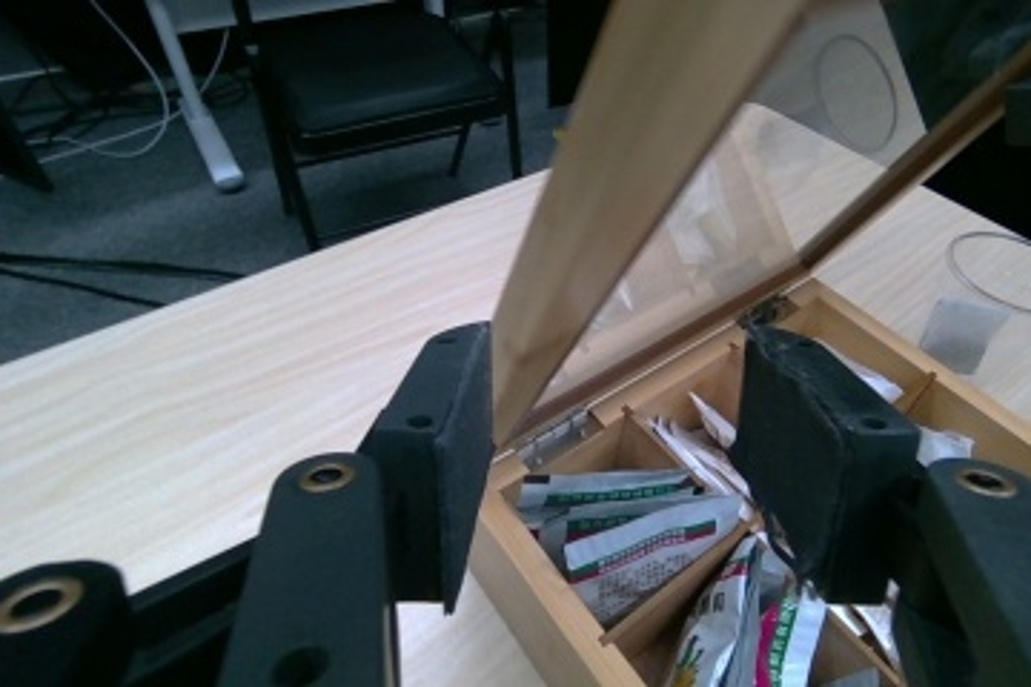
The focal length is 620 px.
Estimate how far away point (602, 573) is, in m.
0.223
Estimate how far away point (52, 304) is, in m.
1.249
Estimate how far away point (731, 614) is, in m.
0.217
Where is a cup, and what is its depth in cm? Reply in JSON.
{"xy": [983, 307], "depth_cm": 32.1}
